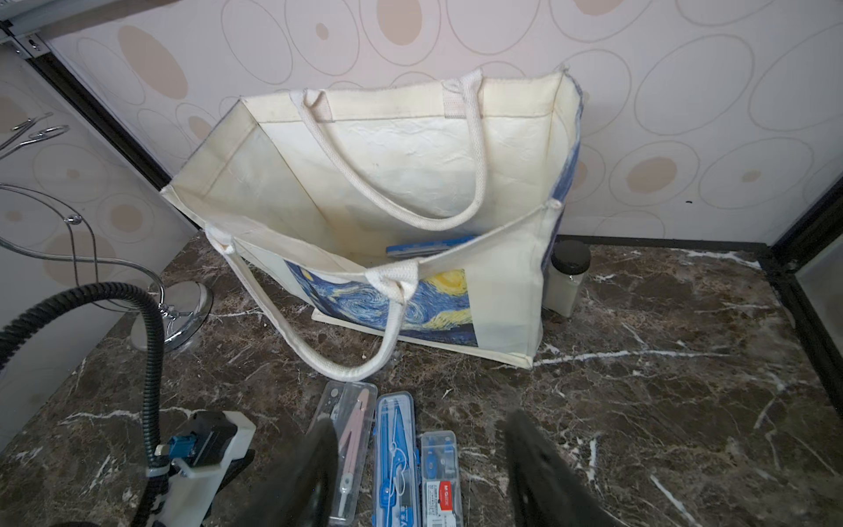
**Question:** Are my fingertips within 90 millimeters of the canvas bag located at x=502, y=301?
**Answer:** No

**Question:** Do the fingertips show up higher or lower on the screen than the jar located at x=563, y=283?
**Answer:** Lower

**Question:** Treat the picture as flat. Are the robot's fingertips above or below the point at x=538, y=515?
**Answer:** Above

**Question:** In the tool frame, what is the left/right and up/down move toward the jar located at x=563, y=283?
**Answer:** 179 millimeters to the right / 101 millimeters down

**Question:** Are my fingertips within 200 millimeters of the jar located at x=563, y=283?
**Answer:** No

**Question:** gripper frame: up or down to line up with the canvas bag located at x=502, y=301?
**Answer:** Down

